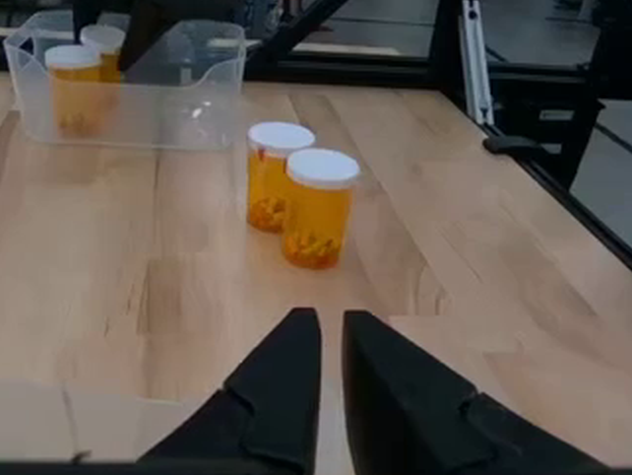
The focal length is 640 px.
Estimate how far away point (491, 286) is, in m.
0.42
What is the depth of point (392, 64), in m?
0.78
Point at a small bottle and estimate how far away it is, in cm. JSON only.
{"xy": [323, 172], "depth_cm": 39.1}
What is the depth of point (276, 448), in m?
0.06
